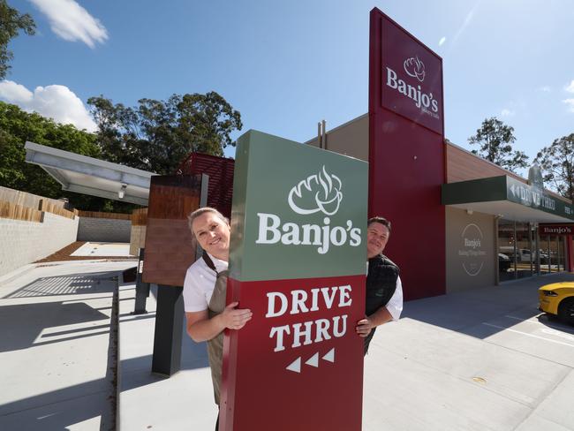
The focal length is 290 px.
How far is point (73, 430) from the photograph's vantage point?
94.7 inches

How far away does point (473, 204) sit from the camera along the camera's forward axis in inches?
340

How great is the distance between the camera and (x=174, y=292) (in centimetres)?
315

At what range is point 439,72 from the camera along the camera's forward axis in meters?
9.12

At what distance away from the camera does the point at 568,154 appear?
30016 mm

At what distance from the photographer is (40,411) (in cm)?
266

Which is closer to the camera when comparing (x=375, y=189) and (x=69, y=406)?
(x=69, y=406)

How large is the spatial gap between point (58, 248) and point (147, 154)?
34.3 feet

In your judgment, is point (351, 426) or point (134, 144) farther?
point (134, 144)

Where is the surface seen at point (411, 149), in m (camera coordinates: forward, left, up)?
(8.16, -3.53, 1.87)

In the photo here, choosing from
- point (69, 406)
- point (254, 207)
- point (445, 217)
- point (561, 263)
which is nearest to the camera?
point (254, 207)

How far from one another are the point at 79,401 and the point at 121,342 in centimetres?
118

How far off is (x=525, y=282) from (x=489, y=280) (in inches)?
119

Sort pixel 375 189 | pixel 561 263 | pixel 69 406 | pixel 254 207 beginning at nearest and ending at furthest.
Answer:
1. pixel 254 207
2. pixel 69 406
3. pixel 375 189
4. pixel 561 263

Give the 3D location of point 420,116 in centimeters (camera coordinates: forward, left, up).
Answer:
(849, -395, 294)

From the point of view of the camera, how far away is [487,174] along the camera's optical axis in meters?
11.1

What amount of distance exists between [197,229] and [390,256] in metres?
6.64

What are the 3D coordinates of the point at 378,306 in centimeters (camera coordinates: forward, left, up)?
(198, -63, -63)

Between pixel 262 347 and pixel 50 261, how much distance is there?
620 inches

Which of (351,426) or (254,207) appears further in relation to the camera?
(351,426)

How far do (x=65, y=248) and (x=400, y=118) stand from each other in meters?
21.5

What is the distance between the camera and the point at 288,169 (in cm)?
133

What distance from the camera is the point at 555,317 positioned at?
20.1ft
